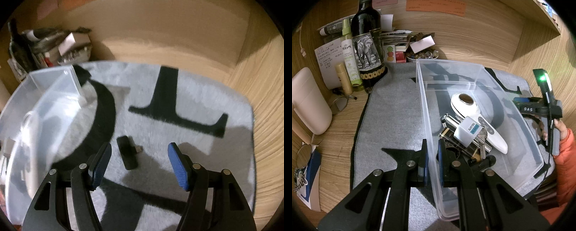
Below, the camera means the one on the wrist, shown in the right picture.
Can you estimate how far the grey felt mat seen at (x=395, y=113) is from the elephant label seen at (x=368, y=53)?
14.3 cm
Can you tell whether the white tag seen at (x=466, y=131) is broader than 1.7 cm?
yes
